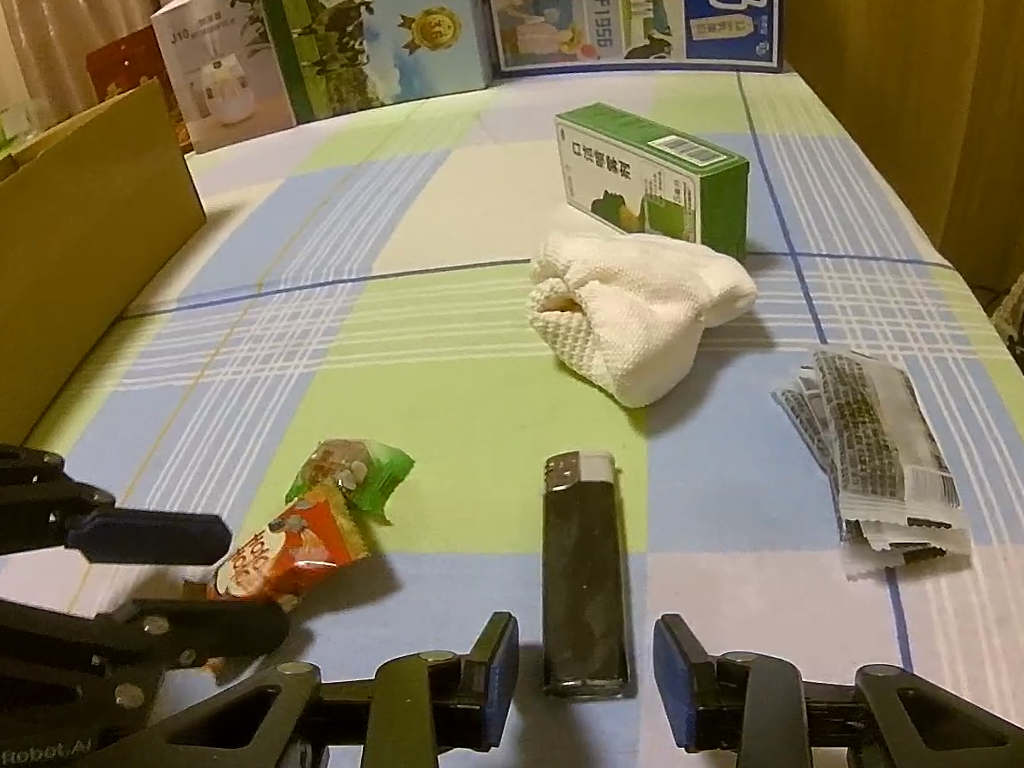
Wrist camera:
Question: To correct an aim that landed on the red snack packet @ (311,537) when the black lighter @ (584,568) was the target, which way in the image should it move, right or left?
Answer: right

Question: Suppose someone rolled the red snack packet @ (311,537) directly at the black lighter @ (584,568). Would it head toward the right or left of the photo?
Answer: right

